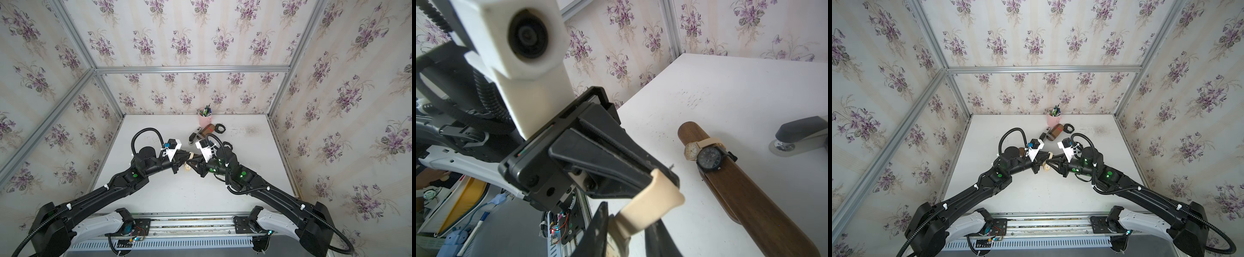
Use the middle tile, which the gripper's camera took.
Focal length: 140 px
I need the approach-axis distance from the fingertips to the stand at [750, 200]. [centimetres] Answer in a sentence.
The approach depth from the fingertips to the stand at [750, 200] is about 7.9 centimetres.
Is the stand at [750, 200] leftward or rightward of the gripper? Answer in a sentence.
To bring the tool in line with the stand at [750, 200], nudge it right.
